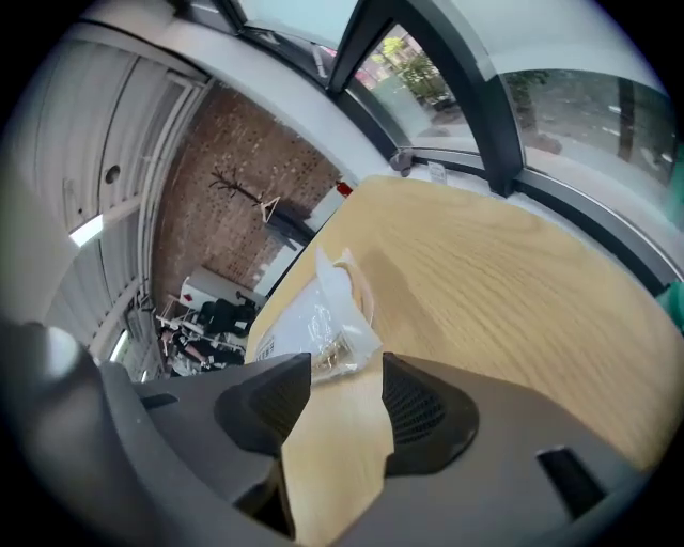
Along the camera's viewing axis, point (285, 238) is 218.3 centimetres out.
The distance from the camera to point (198, 270) is 229.2 centimetres.
Of point (476, 269) and point (197, 333), nearest the camera position is point (476, 269).
The estimated distance from point (371, 161) to point (476, 269) is 128.7 centimetres.
The depth at point (391, 186) is 23.2 centimetres.
From where the picture was taken, point (470, 285) is about 9.3 centimetres away.
The camera sees point (371, 161) at a depth of 105.4 centimetres.
